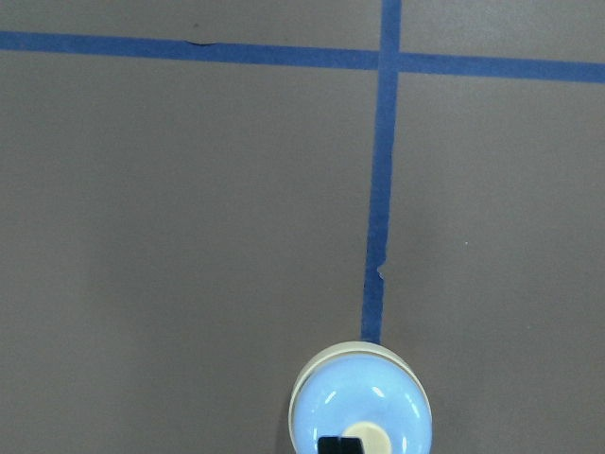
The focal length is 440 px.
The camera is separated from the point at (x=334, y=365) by 189 millimetres.
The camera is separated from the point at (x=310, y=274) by 214 millimetres.
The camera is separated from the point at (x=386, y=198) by 215 millimetres.
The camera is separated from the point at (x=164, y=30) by 224 millimetres.
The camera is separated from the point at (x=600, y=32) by 214 millimetres.
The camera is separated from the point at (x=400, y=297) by 212 millimetres.
